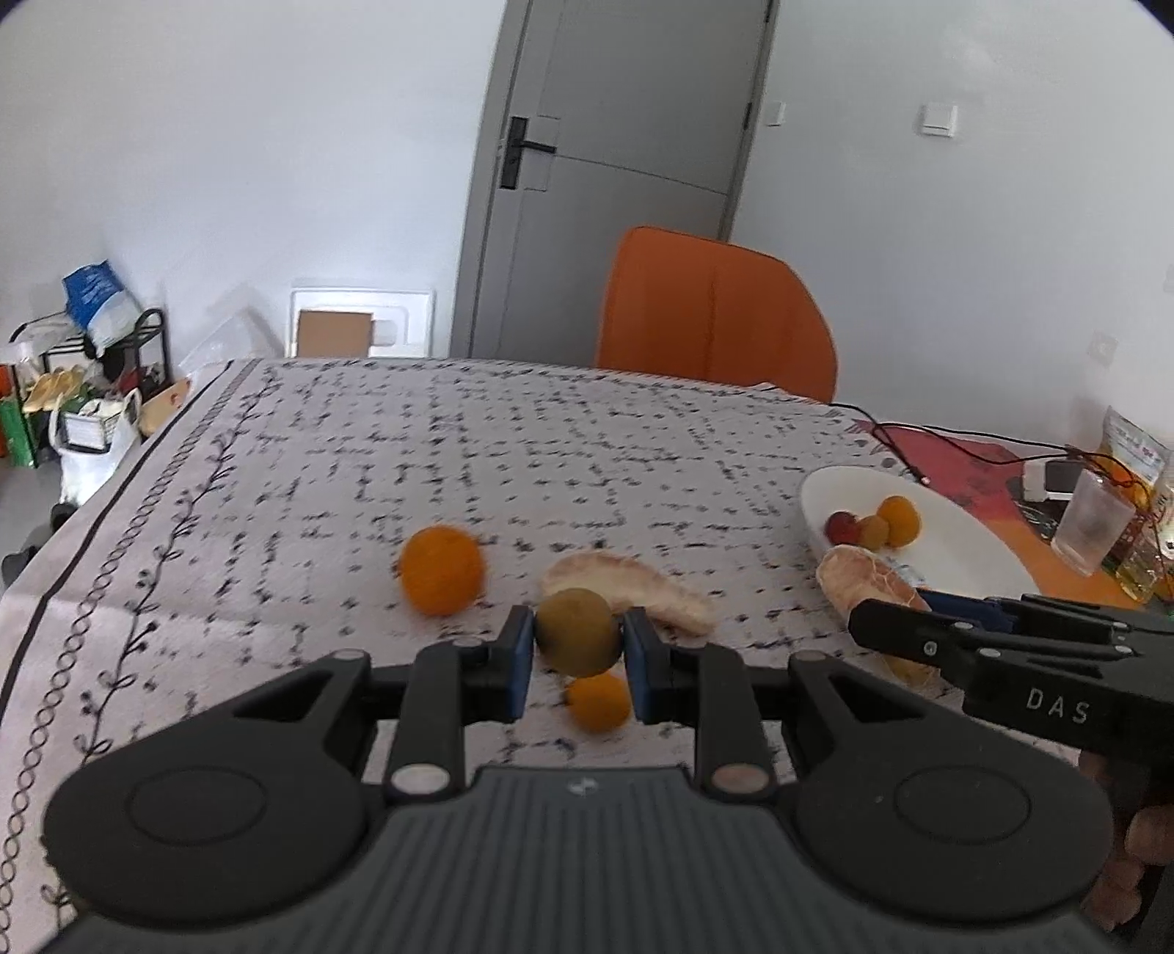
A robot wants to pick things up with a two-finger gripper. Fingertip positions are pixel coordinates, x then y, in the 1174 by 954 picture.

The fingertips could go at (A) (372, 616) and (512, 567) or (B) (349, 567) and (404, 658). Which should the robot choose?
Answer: A

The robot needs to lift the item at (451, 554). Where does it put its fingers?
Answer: [[358, 601], [519, 569]]

